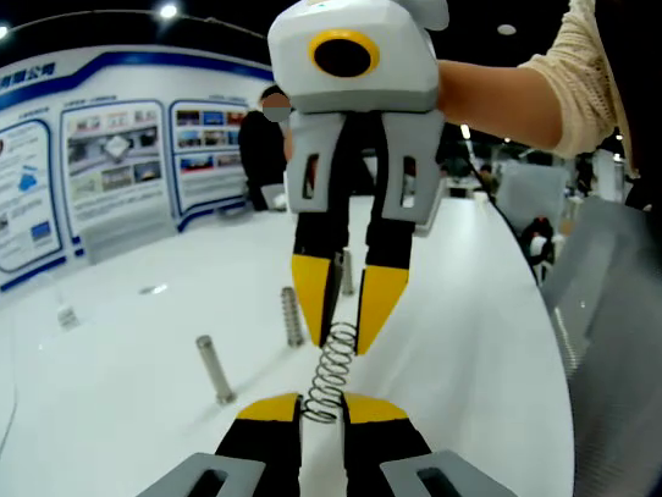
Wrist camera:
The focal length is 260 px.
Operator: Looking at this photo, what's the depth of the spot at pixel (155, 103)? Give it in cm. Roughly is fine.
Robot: Maybe 158 cm.
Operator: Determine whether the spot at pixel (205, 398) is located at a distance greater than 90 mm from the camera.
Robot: Yes.
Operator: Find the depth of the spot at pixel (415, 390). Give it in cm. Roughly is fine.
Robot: 16 cm.
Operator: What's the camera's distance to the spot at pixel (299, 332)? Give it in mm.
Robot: I'd estimate 232 mm.
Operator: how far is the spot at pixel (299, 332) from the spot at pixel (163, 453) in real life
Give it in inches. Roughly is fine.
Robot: About 6 in.
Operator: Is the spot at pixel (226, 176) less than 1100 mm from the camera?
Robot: No.
